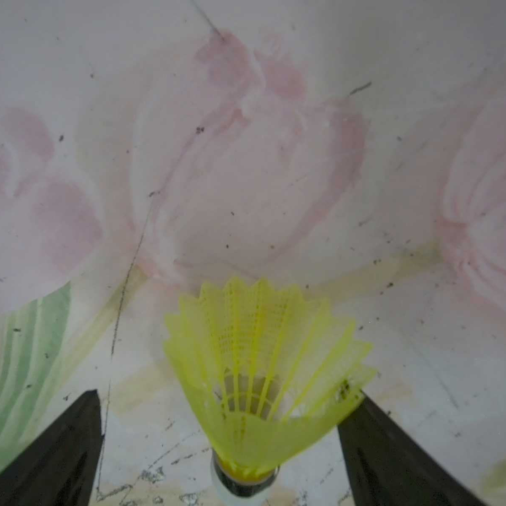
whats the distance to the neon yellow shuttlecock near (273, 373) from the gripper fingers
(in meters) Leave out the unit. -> 0.037
